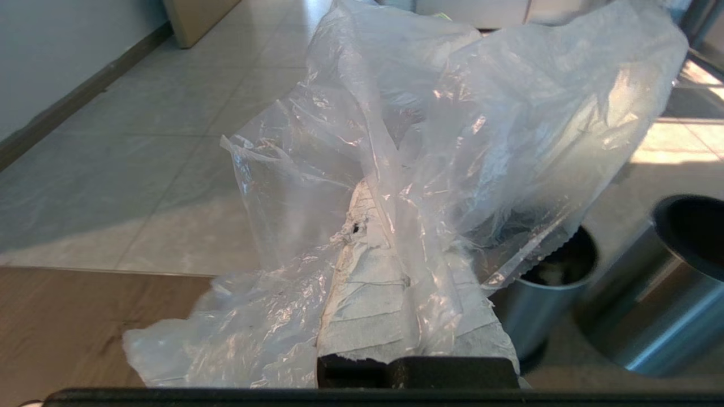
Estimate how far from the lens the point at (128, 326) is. 772 mm
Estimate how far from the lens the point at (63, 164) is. 1226 mm
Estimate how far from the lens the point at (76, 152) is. 1276 mm
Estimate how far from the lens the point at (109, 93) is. 1596 mm
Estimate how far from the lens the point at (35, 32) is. 1308 mm
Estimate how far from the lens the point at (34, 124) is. 1307 mm
